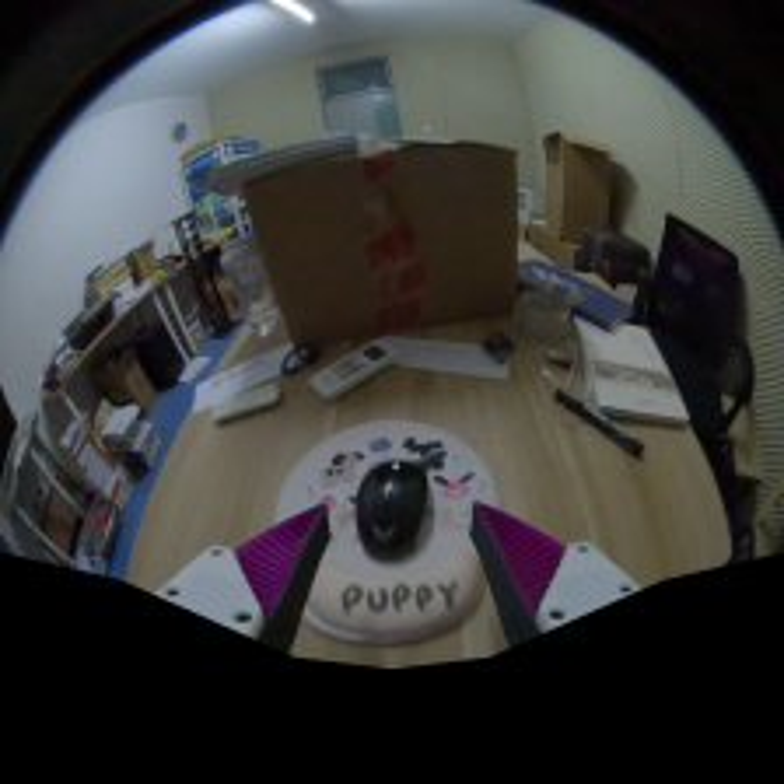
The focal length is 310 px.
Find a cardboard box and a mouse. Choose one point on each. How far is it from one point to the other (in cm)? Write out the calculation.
Cardboard box: pixel (411, 236), depth ≈ 41.6 cm
Mouse: pixel (393, 495), depth ≈ 25.9 cm
Difference in the image plane ≈ 32.4 cm
Depth difference = 41.6 - 25.9 = 15.7 cm
Straight-line distance = √(difference in the image plane² + depth difference²) = √(32.4² + 15.7²) = 36.0 cm
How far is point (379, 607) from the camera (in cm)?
20.1
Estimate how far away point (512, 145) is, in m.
2.413
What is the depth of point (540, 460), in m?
0.306
